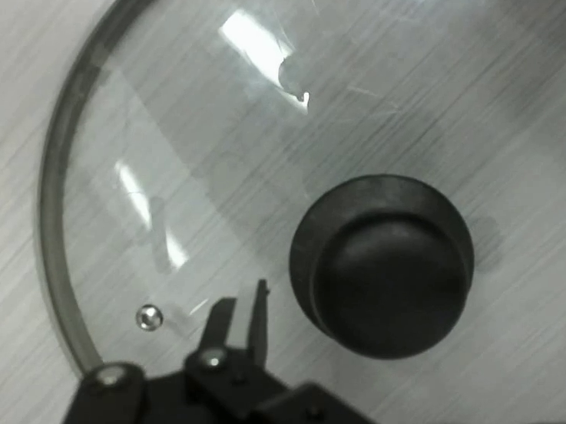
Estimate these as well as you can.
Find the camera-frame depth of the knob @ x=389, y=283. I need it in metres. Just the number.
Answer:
0.154
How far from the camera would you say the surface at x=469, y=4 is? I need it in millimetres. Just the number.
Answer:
194
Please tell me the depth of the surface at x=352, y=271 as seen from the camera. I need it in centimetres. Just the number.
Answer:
15.5
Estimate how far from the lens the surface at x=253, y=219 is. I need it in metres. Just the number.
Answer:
0.220
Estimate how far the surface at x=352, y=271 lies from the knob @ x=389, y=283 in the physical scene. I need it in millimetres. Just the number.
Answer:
11
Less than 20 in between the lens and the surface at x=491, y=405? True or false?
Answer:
True
